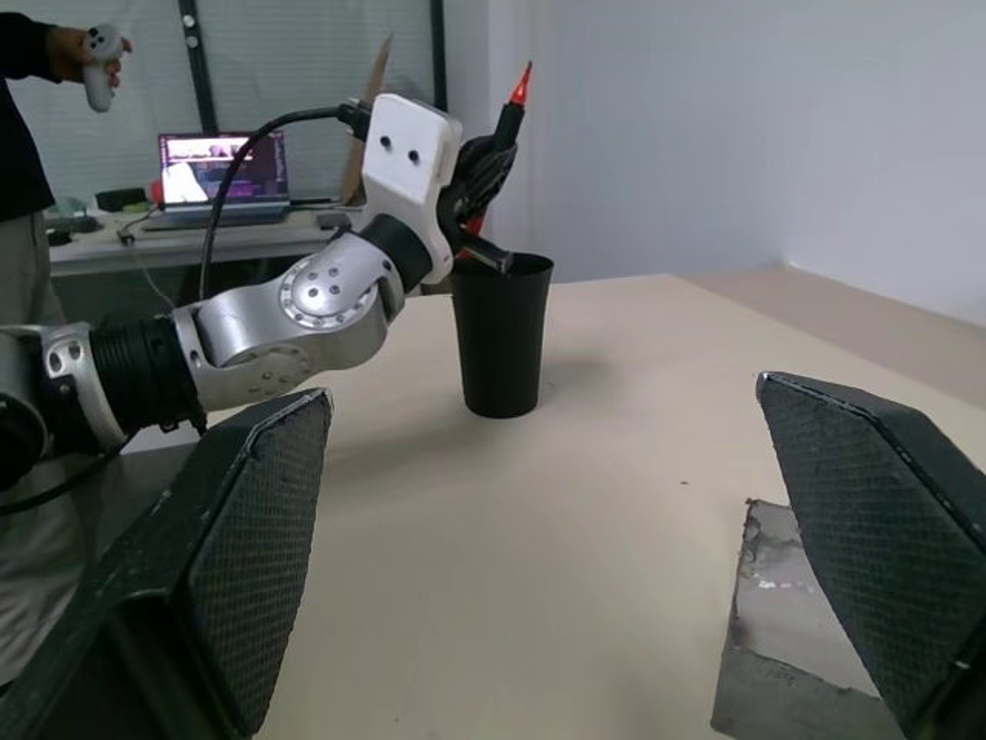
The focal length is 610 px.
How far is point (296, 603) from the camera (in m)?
0.08
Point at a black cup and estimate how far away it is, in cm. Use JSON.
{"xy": [501, 358], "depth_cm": 44.4}
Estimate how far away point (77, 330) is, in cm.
30.2
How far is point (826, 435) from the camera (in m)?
0.08
